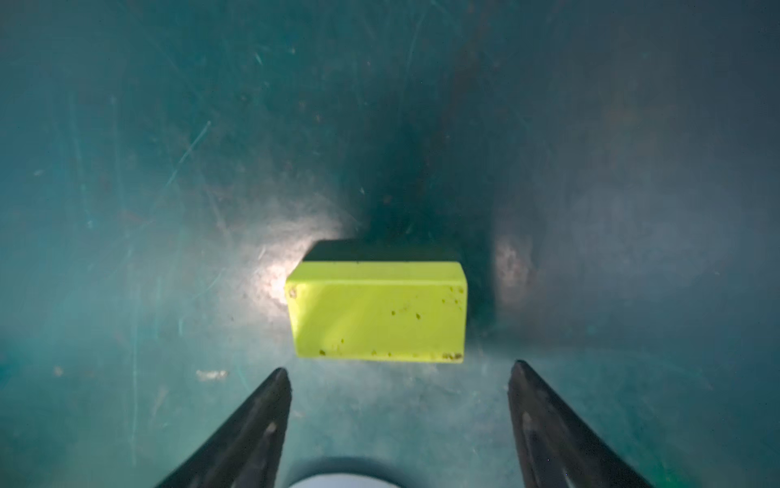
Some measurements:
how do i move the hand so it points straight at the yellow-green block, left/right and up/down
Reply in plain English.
Move 0.7 centimetres left and 2.0 centimetres up to align with the yellow-green block.
